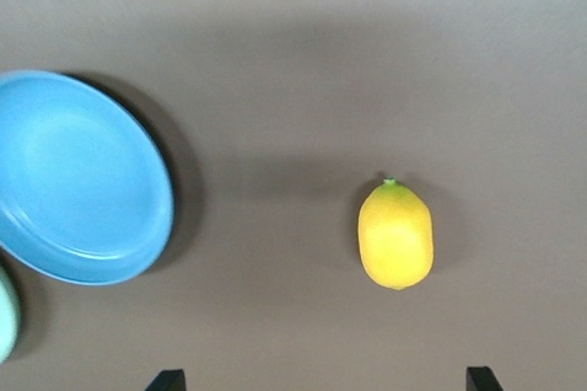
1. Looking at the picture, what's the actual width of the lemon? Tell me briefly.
The lemon is approximately 0.057 m in width.
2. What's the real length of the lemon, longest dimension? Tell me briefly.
The estimated length of the lemon is 0.087 m.
